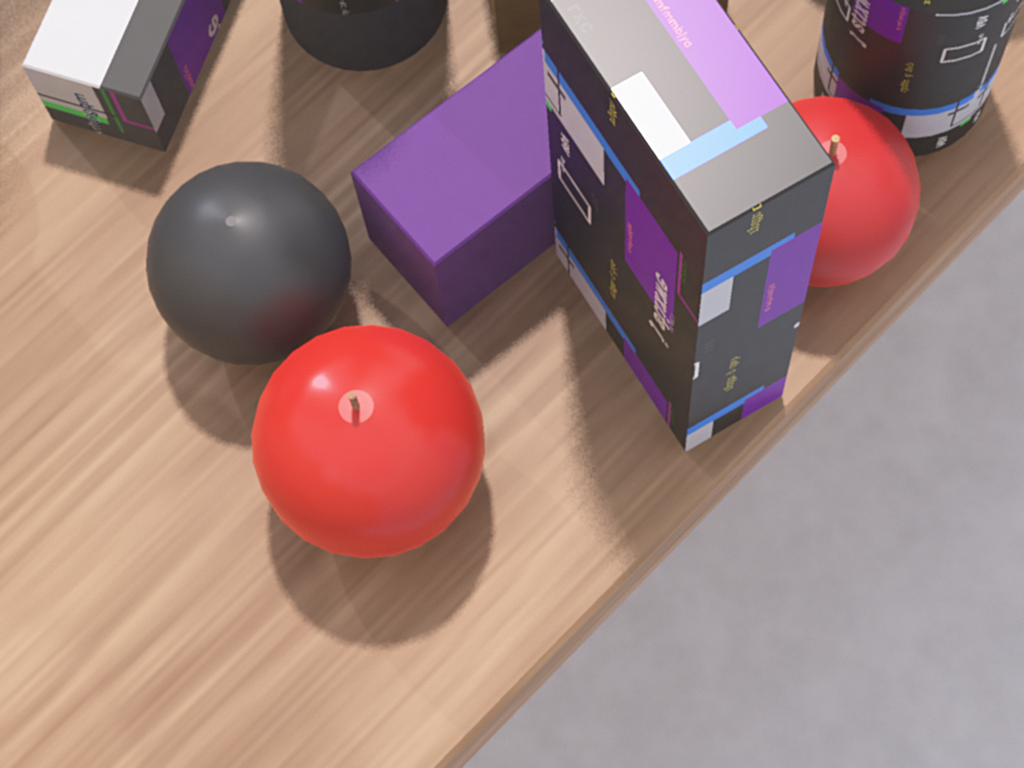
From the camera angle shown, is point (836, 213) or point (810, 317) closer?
point (836, 213)

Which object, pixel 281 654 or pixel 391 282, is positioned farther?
pixel 391 282

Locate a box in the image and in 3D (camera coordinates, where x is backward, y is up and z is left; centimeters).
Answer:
(682,200), at (-51.1, 4.6, -4.3)

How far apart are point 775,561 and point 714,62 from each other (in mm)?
1093

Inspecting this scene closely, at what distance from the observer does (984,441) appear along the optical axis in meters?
1.606

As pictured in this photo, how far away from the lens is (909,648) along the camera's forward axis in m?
1.554

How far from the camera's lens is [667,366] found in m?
0.628

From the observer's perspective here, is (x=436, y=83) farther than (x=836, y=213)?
Yes

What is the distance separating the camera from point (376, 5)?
2.250 feet

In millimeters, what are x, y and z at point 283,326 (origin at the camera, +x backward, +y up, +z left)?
(-645, 18, 72)

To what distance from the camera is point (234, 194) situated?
0.640 metres

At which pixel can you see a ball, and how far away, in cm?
(248,262), 63.3 cm

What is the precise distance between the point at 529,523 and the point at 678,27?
0.200 meters

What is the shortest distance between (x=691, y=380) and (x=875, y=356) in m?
1.054

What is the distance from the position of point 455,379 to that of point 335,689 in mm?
109

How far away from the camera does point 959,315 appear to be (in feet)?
5.389

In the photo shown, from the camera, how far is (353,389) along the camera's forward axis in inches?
24.15

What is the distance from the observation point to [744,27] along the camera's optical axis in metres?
0.725

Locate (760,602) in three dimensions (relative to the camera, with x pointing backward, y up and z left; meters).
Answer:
(-1.571, -0.168, -0.192)
